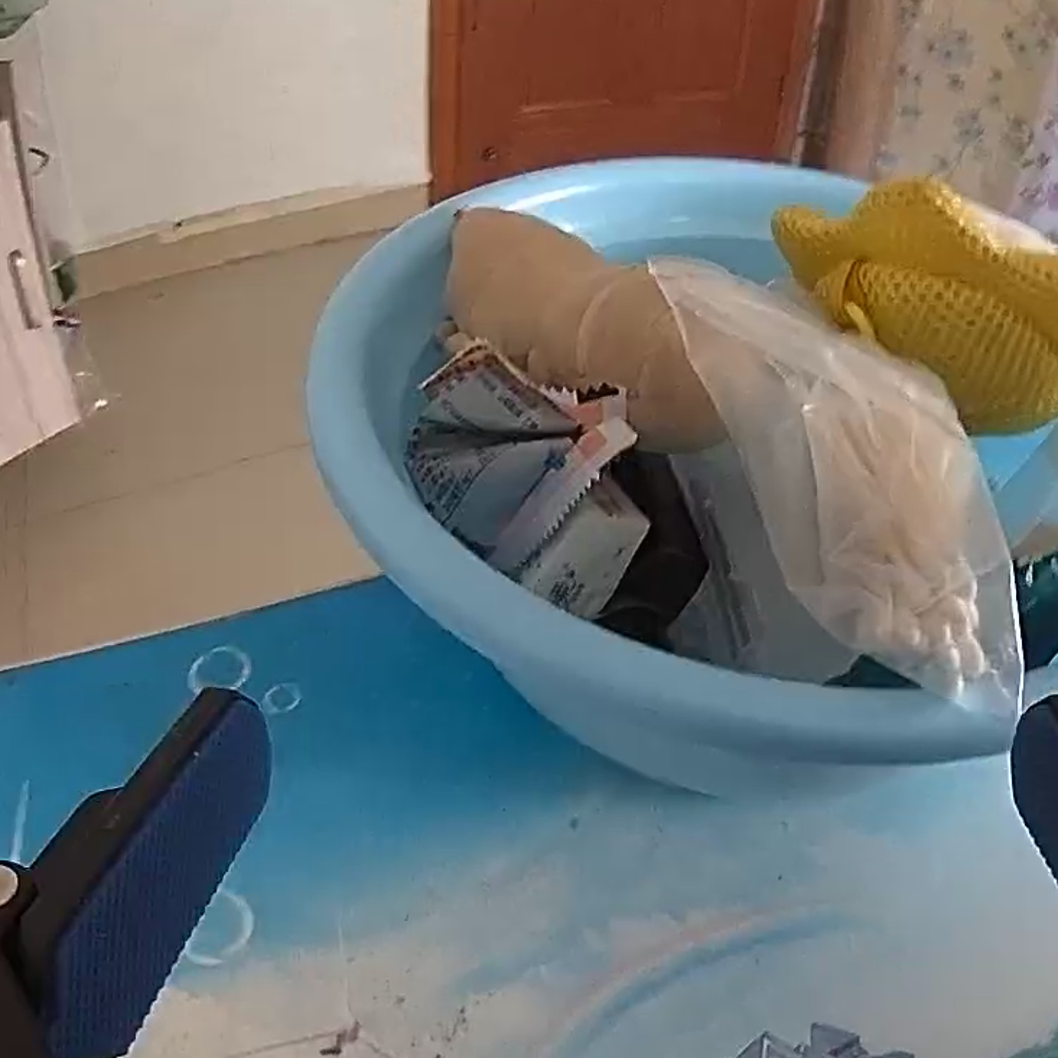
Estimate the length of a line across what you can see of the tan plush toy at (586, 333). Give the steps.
True span ≈ 3.1 cm
Edge pixels: (556, 384), (627, 265)
Apparent span = sqrt((627 - 556)^2 + (384 - 265)^2) = 139 px
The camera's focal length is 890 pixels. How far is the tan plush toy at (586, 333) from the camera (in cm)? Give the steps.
Distance = focal length * true span / apparent span = 890 * 3.1 / 139 = 19.8 cm
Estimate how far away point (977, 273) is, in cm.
20.0
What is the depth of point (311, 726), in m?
0.227
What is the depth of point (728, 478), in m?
0.208
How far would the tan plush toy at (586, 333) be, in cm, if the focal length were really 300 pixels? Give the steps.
Distance = focal length * true span / apparent span = 300 * 3.1 / 139 = 6.7 cm
